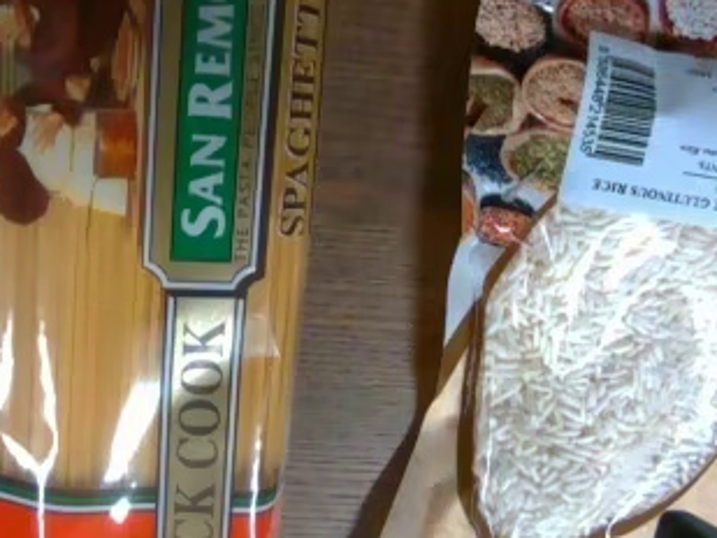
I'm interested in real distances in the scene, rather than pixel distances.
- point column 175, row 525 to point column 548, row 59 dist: 138 mm
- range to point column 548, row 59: 177 mm
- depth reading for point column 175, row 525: 172 mm
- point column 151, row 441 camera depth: 166 mm
